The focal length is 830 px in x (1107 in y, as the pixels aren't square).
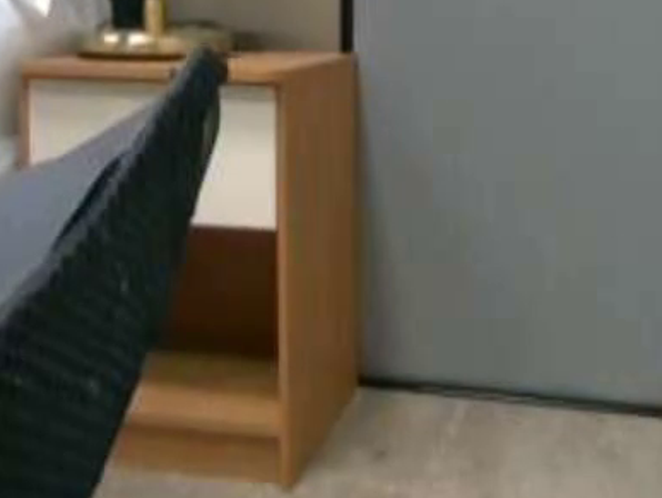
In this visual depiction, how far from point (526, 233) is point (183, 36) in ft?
1.850

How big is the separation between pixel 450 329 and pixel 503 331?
0.295 ft

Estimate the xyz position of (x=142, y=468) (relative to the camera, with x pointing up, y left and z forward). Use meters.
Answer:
(-0.224, 0.250, 1.278)

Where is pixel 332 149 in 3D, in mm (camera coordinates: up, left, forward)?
(112, -6, 1282)

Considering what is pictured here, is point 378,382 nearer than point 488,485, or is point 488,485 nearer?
point 488,485

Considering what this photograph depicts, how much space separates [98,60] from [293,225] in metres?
0.333

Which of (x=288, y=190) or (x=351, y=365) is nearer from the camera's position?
(x=288, y=190)

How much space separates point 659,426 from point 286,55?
0.727 metres

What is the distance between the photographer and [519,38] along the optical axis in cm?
126.2

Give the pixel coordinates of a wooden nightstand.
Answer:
(276, 233)

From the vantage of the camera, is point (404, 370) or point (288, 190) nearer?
point (288, 190)

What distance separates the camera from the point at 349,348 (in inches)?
55.11

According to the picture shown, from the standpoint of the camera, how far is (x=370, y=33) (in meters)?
1.356

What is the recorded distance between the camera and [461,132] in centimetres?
132.7

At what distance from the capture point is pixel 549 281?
4.318 ft

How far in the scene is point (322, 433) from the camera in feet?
4.290

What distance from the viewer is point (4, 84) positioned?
4.005 feet

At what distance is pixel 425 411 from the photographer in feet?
4.517
